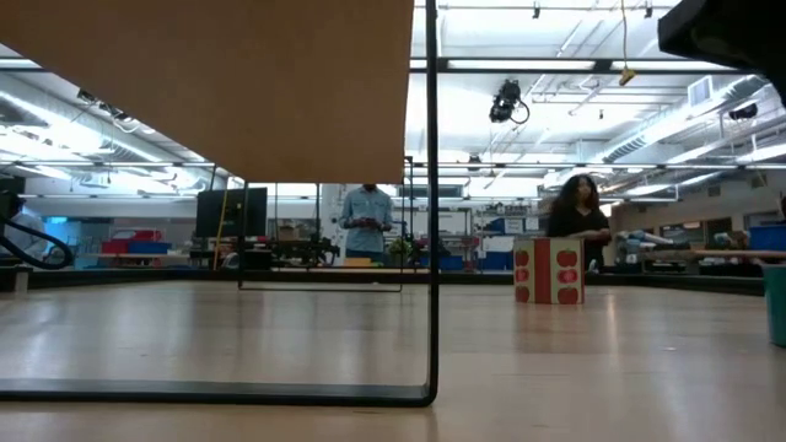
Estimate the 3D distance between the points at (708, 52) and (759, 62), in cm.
2.2
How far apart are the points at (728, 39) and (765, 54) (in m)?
0.014
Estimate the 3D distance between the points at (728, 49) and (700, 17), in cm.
1.8
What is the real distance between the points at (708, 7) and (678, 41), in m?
0.019
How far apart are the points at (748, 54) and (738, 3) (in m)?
0.020
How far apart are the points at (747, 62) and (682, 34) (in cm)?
2.9
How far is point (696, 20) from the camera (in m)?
0.166
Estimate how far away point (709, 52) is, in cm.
17.0
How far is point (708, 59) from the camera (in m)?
0.188
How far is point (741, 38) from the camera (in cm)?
15.4
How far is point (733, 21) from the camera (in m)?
0.152
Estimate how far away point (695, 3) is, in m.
0.168
